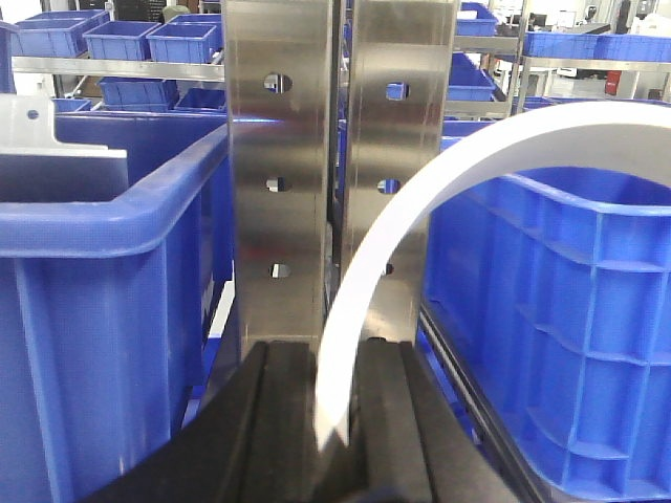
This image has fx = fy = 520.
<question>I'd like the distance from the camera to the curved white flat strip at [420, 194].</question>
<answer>11.7 cm</answer>
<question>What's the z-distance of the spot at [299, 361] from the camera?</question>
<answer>10.3 cm</answer>
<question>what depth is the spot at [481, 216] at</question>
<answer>38.7 cm</answer>
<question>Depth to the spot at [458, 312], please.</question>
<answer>47.6 cm</answer>
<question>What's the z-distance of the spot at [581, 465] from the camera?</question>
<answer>28.7 cm</answer>
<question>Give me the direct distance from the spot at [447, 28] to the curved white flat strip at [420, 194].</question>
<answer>15.3 cm</answer>
